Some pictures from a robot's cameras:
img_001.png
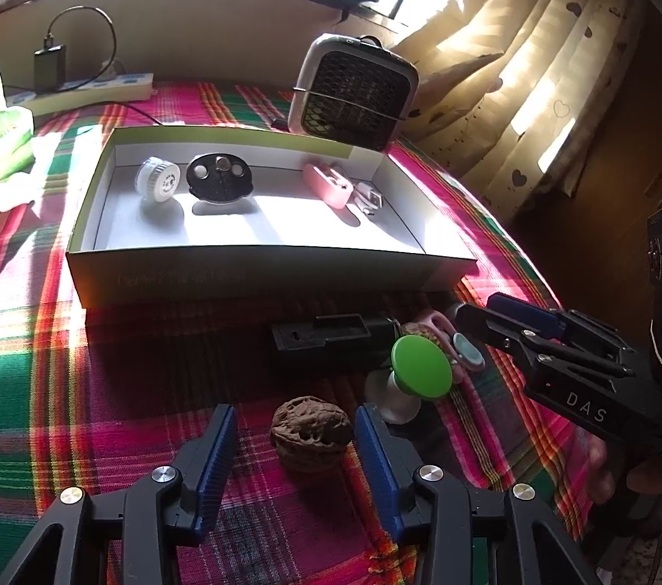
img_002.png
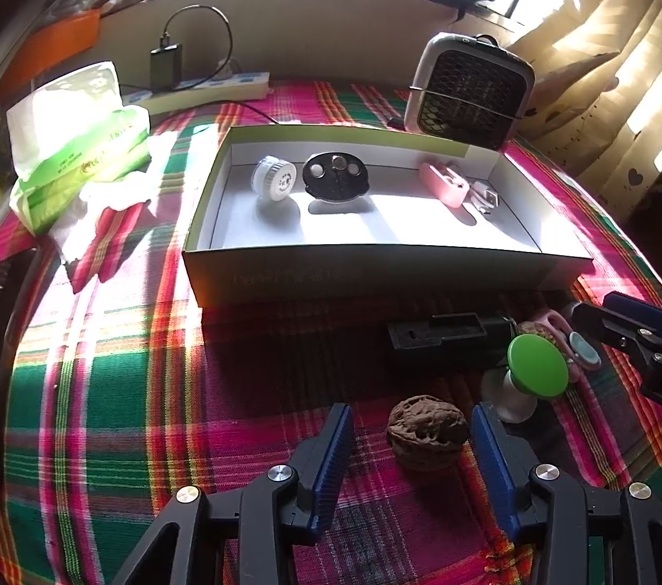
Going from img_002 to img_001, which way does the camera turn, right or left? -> right
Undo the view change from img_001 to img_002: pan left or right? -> right
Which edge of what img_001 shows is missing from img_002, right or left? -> right
